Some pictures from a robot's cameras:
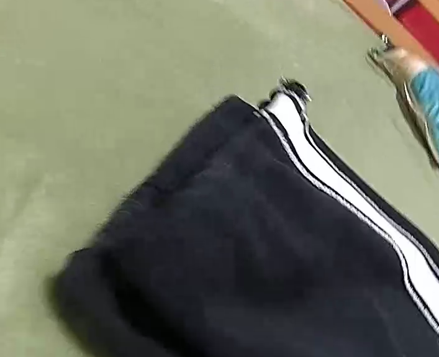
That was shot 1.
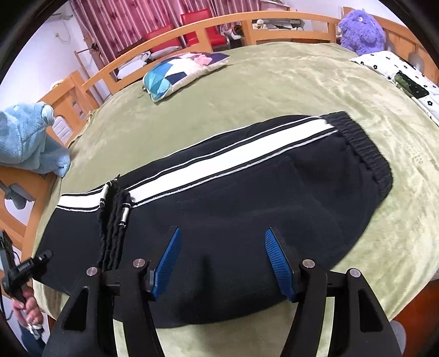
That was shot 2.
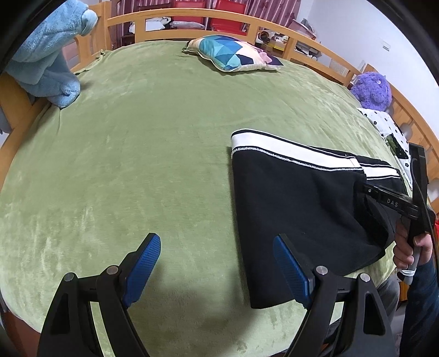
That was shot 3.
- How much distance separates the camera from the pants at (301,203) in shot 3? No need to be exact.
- The distance between the lens and the pants at (301,203) in shot 3 is 22 centimeters.
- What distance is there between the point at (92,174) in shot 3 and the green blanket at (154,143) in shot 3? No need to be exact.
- A string stretched from the point at (92,174) in shot 3 to the green blanket at (154,143) in shot 3 would measure 12 centimeters.
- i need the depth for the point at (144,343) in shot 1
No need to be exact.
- The range from the camera to the point at (144,343) in shot 1 is 12 centimeters.
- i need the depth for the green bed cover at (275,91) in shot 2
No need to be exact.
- The scene depth at the green bed cover at (275,91) in shot 2 is 39 centimeters.
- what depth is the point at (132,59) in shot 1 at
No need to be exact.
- The depth of the point at (132,59) in shot 1 is 25 centimeters.
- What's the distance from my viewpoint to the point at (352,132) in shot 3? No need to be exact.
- The camera sees the point at (352,132) in shot 3 at a depth of 48 centimeters.
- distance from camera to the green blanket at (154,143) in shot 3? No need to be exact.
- The scene depth at the green blanket at (154,143) in shot 3 is 27 centimeters.
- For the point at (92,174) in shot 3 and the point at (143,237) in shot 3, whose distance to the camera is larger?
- Checking the point at (92,174) in shot 3 against the point at (143,237) in shot 3, the farther from the camera turns out to be the point at (92,174) in shot 3.
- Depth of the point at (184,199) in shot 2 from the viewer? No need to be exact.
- The distance from the camera to the point at (184,199) in shot 2 is 23 centimeters.
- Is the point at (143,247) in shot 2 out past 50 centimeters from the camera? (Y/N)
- N
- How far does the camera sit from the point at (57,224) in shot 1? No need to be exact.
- Seen from the camera, the point at (57,224) in shot 1 lies at a depth of 14 centimeters.
